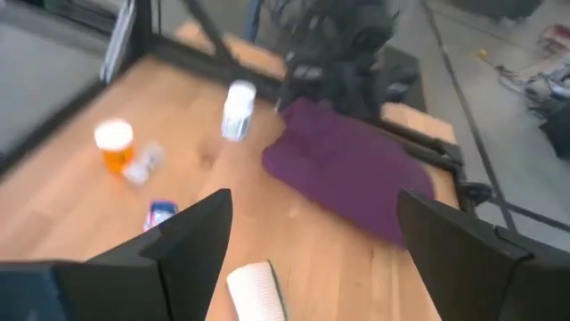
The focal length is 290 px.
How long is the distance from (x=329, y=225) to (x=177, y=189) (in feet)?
0.782

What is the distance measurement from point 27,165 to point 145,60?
0.966 ft

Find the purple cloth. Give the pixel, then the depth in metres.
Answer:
(346, 169), 0.463 metres

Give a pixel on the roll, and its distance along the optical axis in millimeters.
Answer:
(256, 290), 325 millimeters

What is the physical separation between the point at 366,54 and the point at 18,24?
64.0 cm

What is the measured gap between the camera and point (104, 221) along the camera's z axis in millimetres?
364

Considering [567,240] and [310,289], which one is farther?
[567,240]

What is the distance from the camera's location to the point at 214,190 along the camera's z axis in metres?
0.438

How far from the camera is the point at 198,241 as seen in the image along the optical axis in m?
0.075

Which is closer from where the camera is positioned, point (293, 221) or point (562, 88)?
point (293, 221)

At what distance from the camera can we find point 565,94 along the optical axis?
3125 mm

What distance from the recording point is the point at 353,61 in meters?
0.372

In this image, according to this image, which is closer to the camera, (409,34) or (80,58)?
(80,58)

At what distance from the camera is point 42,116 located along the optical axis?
0.429 m

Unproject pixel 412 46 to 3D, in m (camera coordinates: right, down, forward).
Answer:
(1.472, -1.298, 3.274)

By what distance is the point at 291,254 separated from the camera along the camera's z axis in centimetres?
41.0

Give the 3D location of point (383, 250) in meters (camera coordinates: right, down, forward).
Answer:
(0.159, 0.143, 0.460)

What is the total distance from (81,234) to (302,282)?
28.4cm

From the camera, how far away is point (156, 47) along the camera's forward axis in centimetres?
58.3
